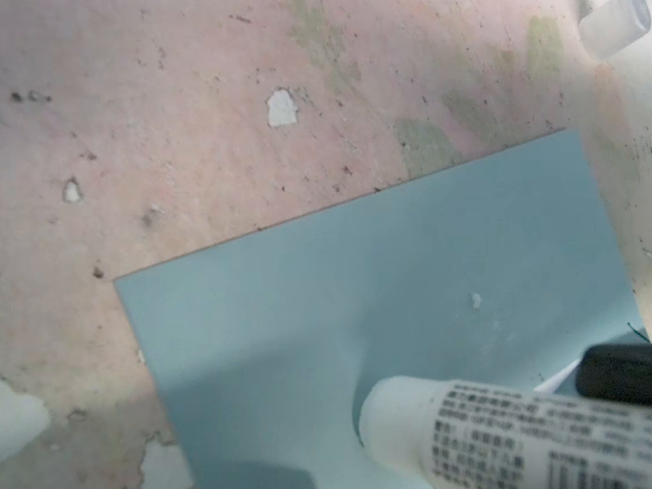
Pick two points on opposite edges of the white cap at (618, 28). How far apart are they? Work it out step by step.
Actual span ≈ 2.6 cm
Edge pixels: (602, 4), (629, 45)
Span in pixels = sqrt((629 - 602)^2 + (45 - 4)^2) = 49 px
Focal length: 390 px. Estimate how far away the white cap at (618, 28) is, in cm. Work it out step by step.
Depth = focal length * actual span / span in pixels = 390 * 2.6 / 49 = 20.7 cm
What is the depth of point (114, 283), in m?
0.086
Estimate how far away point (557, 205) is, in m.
0.181
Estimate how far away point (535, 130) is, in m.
0.184
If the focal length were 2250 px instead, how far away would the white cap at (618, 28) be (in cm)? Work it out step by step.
Depth = focal length * actual span / span in pixels = 2250 * 2.6 / 49 = 119.4 cm
